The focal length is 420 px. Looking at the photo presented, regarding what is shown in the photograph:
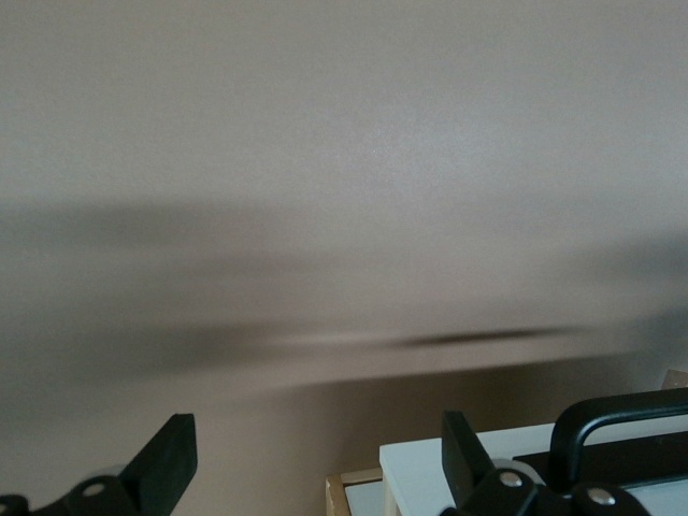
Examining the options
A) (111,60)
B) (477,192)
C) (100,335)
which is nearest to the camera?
(111,60)

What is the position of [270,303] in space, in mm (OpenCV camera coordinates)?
(-56, 30, 305)

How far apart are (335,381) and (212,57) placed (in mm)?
246

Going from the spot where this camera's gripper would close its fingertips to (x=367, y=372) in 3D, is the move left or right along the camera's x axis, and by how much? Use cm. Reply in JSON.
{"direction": "right", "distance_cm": 2.6}

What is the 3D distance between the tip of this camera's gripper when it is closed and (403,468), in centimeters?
7.2

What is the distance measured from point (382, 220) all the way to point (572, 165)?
16.4 centimetres

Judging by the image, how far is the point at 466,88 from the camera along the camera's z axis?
0.994ft

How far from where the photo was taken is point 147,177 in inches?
10.68

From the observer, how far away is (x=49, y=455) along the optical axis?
294 mm

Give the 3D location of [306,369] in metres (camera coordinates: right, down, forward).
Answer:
(-0.031, 0.082, 0.321)

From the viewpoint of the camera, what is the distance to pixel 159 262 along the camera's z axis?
0.283 metres

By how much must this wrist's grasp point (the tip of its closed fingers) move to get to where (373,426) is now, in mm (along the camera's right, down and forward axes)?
(32, 73, 179)

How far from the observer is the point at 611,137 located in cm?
33.6

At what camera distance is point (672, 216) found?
36.3 cm

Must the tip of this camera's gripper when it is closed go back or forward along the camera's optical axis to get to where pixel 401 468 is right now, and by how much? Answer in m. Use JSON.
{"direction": "forward", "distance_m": 0.044}

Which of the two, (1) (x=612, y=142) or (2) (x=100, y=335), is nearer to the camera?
(2) (x=100, y=335)

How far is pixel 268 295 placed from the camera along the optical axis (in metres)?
0.303

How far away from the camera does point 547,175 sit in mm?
331

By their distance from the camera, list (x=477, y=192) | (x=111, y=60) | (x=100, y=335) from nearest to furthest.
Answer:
1. (x=111, y=60)
2. (x=100, y=335)
3. (x=477, y=192)

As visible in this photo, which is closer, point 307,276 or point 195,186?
point 195,186

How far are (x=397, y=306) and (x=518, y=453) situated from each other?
13.2 cm

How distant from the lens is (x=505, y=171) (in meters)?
0.322

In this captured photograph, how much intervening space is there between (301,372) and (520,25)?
30.5 cm

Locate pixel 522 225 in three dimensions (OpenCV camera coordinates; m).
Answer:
(0.142, -0.030, 0.335)

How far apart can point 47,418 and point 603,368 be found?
0.455 metres

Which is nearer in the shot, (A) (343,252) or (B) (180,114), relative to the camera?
(B) (180,114)

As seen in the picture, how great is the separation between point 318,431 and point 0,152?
0.289 m
